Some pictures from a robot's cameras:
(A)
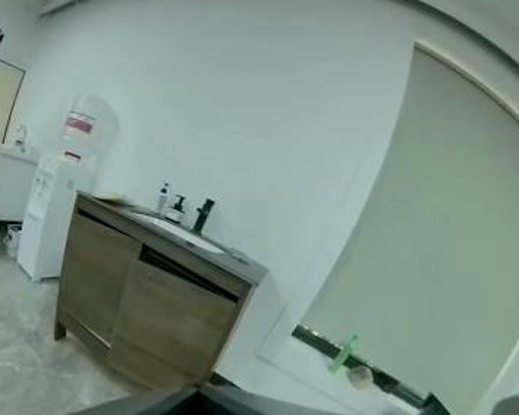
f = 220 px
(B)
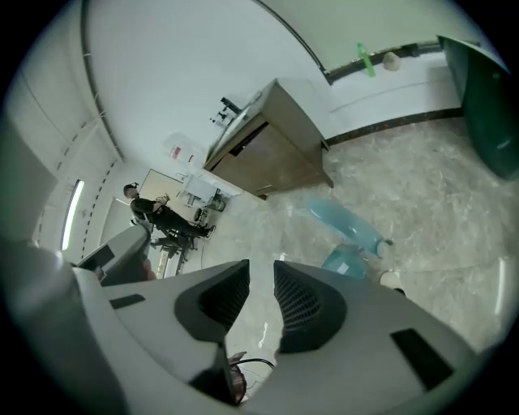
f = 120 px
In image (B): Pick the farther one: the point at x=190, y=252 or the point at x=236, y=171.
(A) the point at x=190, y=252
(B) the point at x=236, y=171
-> A
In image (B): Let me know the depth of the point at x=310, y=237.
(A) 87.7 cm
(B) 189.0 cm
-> A
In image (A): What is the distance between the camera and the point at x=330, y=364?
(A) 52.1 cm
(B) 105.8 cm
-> B
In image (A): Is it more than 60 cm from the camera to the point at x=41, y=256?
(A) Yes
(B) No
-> A
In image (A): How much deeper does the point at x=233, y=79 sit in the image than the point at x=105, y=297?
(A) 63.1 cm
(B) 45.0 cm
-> A
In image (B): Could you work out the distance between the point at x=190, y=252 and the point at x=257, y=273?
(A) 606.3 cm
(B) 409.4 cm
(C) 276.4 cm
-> C
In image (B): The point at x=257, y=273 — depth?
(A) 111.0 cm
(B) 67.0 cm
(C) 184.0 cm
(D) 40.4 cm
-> A
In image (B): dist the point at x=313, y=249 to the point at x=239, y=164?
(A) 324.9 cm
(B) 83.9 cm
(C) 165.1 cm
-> B
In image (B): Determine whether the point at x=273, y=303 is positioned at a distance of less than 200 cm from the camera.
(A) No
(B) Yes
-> B
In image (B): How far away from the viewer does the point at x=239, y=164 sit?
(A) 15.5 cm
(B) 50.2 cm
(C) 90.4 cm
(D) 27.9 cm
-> C
